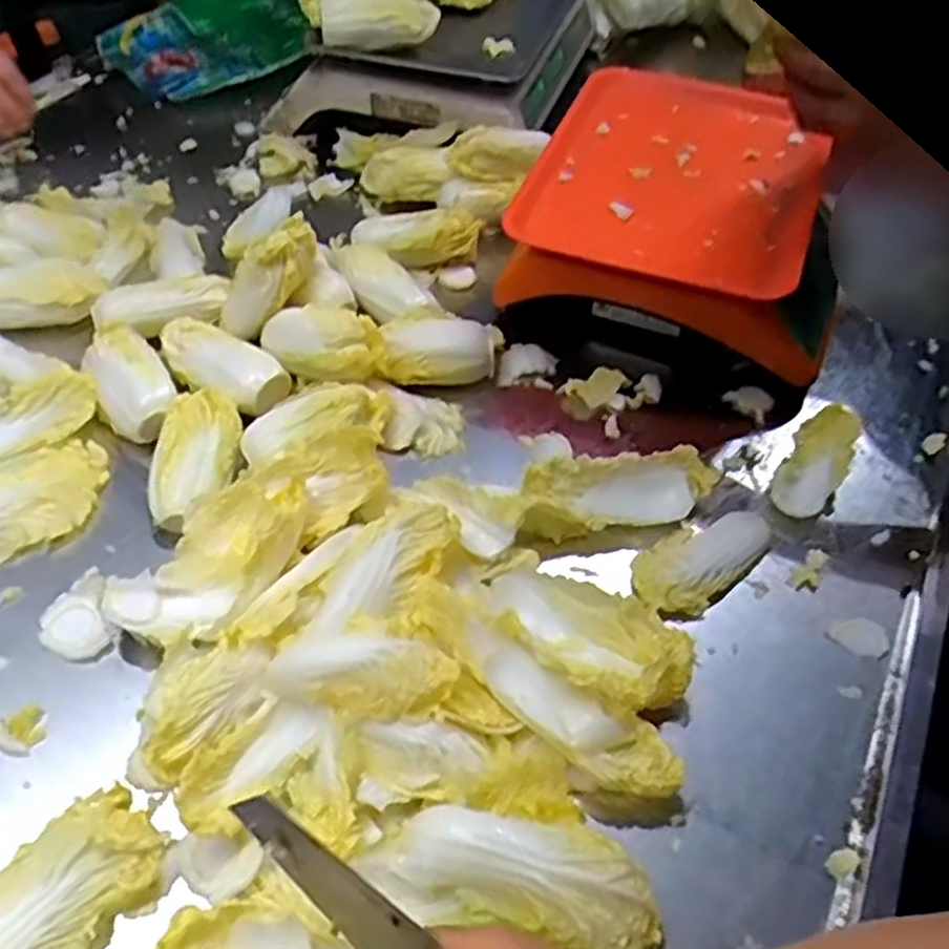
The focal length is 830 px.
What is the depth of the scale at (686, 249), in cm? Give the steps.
Endpoints: (503, 217), (834, 308)
Physical size ~ 31.0 cm
Apparent size = sqrt((834 - 503)**2 + (308 - 217)**2) = 343 px
Depth = focal length * physical size / apparent size = 830 * 31.0 / 343 = 75.0 cm
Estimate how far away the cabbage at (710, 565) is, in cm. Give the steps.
Endpoints: (647, 605), (753, 512)
Physical size ~ 10.1 cm
Apparent size = sqrt((753 - 647)**2 + (605 - 512)**2) = 141 px
Depth = focal length * physical size / apparent size = 830 * 10.1 / 141 = 59.5 cm
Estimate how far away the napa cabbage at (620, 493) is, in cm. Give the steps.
Endpoints: (520, 492), (720, 475)
Physical size ~ 14.9 cm
Apparent size = sqrt((720 - 520)**2 + (492 - 475)**2) = 201 px
Depth = focal length * physical size / apparent size = 830 * 14.9 / 201 = 61.5 cm
